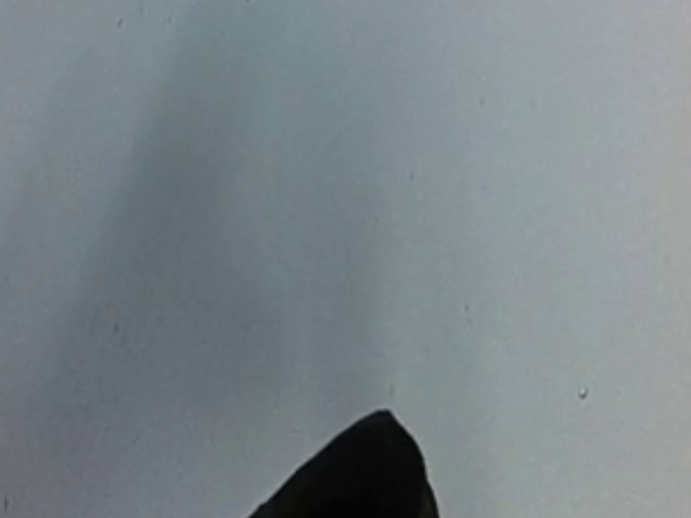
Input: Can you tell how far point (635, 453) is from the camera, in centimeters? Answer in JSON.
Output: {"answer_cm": 31.0}
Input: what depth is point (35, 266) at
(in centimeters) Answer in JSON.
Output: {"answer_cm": 33.3}
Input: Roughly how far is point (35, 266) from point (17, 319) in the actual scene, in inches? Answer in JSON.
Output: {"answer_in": 1.0}
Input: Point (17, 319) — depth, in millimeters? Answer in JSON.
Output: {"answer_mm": 325}
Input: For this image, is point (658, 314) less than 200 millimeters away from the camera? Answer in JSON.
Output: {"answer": false}
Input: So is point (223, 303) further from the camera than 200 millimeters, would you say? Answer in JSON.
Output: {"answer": true}
